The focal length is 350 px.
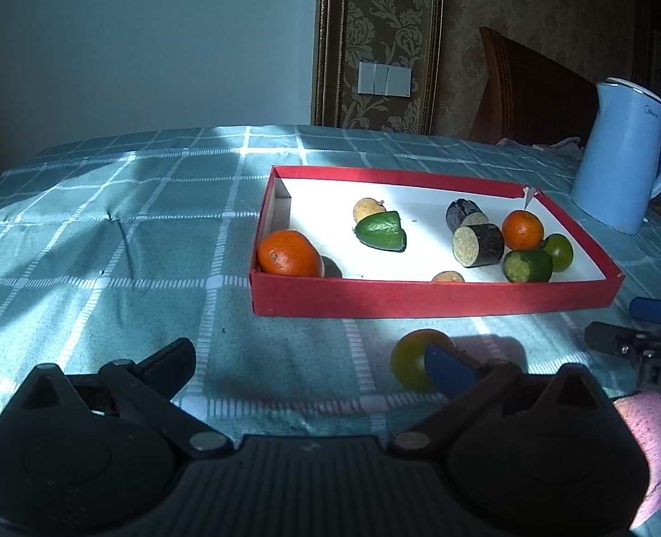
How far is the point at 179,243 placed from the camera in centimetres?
27.3

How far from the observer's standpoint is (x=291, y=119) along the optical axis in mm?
855

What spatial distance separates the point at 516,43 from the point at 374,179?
116.7 centimetres

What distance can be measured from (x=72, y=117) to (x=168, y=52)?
0.972 feet

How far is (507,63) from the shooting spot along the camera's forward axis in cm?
94.8

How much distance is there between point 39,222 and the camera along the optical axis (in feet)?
0.93

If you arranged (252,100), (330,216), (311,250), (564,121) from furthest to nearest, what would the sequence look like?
(564,121), (252,100), (330,216), (311,250)

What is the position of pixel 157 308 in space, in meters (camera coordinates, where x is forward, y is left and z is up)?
(0.207, 0.113, -0.027)

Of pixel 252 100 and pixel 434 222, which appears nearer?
pixel 434 222

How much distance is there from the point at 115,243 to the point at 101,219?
6.0 centimetres

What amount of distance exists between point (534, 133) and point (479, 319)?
1.25m

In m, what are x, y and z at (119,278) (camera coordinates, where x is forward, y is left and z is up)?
(0.227, 0.158, -0.008)

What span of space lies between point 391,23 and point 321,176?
2.395ft

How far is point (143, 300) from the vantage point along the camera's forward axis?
0.697ft

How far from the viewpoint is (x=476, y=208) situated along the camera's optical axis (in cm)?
29.4

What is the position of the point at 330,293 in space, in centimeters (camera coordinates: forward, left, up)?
(19.9, 0.0, -1.4)

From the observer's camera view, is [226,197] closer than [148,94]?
Yes

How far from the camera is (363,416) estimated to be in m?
0.16

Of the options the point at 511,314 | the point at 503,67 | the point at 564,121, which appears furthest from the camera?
the point at 564,121

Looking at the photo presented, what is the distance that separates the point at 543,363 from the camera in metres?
0.19

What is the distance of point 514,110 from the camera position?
3.316 feet

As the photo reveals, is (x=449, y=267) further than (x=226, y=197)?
No

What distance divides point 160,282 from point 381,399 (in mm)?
171
